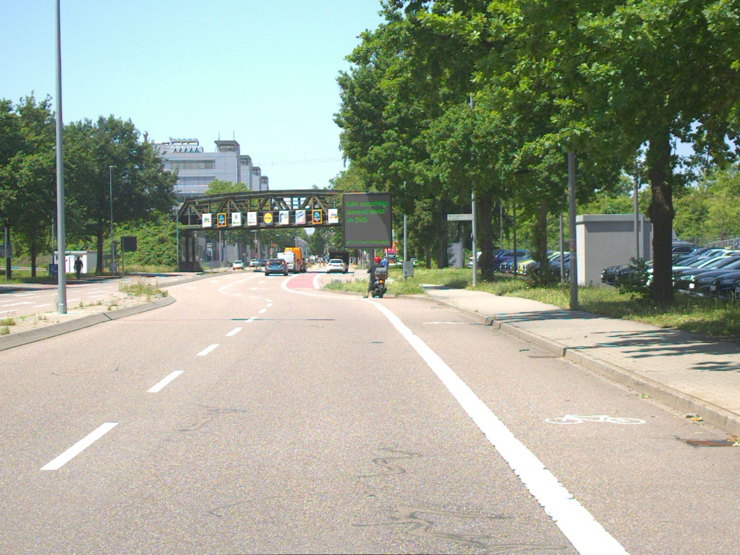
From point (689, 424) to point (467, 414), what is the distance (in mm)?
2083

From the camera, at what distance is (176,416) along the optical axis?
14.7 metres

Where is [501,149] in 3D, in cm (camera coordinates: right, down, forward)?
(435, -422, 5241)

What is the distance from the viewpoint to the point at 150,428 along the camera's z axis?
13.8 meters

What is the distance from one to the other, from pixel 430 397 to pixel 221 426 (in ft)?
11.6

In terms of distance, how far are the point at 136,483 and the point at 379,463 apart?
6.38 ft

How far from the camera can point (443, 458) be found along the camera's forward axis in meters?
12.0

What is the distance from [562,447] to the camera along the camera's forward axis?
12.7 m

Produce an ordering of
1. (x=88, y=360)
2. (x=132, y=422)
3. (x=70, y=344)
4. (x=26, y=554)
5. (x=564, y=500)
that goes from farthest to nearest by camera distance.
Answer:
(x=70, y=344) > (x=88, y=360) > (x=132, y=422) > (x=564, y=500) > (x=26, y=554)

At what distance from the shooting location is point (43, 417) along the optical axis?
14519 millimetres

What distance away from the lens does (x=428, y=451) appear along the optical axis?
40.5 feet

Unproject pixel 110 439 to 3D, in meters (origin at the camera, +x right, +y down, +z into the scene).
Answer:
(-2.11, 1.31, 12.88)

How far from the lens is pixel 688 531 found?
8.95 m

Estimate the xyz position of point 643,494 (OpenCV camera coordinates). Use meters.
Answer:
(1.77, 1.39, 10.29)

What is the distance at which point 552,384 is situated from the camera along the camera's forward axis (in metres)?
18.8

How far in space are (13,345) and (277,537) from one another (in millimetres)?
15956

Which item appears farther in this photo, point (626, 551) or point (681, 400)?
point (681, 400)

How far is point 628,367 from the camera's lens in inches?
772

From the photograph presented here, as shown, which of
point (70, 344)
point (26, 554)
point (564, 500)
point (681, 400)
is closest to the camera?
point (26, 554)

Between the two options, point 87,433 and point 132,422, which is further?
point 132,422

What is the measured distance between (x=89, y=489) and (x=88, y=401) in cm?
580

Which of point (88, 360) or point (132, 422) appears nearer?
point (132, 422)

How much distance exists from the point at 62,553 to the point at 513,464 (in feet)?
14.6
